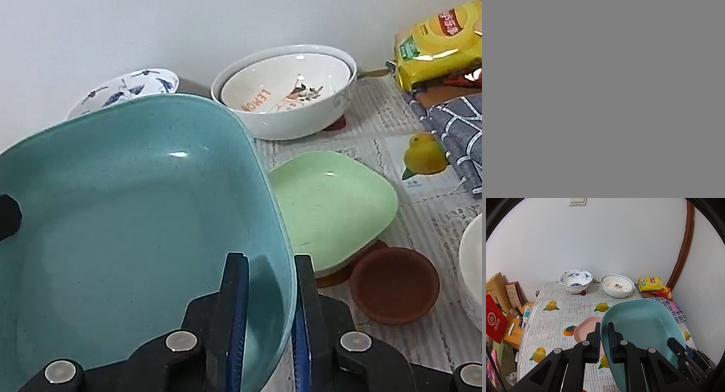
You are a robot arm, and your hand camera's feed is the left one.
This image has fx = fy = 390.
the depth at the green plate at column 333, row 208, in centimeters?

39.7 cm

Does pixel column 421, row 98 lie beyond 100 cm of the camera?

Nope

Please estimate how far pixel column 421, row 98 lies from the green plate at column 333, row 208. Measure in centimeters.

22.7 cm

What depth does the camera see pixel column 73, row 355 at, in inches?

5.4 in

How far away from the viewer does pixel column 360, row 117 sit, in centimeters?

50.2 cm

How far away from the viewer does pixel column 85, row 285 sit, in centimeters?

15.3 cm

